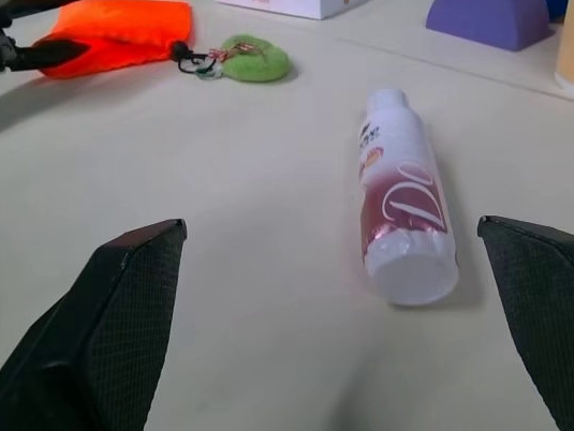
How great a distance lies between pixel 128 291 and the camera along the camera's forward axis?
2.73 inches

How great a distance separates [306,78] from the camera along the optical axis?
35.1 cm

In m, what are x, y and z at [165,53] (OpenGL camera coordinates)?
(-0.115, 0.154, -0.395)

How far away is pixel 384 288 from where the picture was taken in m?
0.160

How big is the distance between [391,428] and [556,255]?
8.8 centimetres

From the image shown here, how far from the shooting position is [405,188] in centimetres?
17.0

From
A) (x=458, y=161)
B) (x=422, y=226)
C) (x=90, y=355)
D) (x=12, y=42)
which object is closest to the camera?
(x=90, y=355)

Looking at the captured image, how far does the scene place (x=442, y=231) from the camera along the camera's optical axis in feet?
0.510

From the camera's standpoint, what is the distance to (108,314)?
0.206 ft

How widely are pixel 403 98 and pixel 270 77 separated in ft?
0.442

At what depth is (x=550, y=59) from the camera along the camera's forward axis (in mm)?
338

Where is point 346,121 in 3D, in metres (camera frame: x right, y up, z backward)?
(0.041, 0.065, -0.290)

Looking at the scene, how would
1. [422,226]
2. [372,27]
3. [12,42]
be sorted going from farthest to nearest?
[372,27], [12,42], [422,226]

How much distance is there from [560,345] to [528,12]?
37.4cm

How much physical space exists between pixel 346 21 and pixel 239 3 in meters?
0.153

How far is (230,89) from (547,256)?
31.0cm

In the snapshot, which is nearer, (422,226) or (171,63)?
(422,226)

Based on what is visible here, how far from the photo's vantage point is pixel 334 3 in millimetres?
474

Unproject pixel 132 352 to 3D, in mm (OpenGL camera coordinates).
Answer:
(-25, -22, -69)

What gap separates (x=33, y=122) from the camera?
0.331m

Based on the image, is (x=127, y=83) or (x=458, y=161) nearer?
(x=458, y=161)

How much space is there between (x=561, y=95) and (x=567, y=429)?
0.983 ft

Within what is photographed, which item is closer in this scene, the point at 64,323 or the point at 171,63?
the point at 64,323
